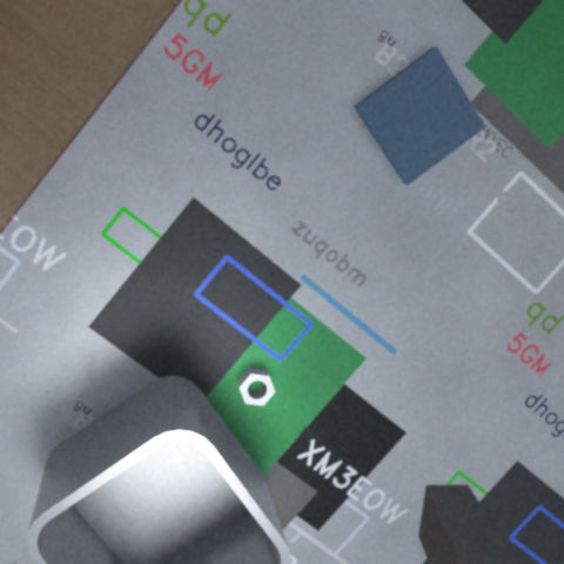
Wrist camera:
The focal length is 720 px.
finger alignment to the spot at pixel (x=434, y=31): Right by 6 inches, up by 2 inches.
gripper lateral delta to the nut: Right by 2 inches.
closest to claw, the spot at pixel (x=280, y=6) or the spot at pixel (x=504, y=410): The spot at pixel (x=280, y=6).
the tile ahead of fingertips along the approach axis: 13 inches.
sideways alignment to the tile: Right by 6 inches.
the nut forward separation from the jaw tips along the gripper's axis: 11 inches.
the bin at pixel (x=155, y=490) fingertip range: 14 inches.
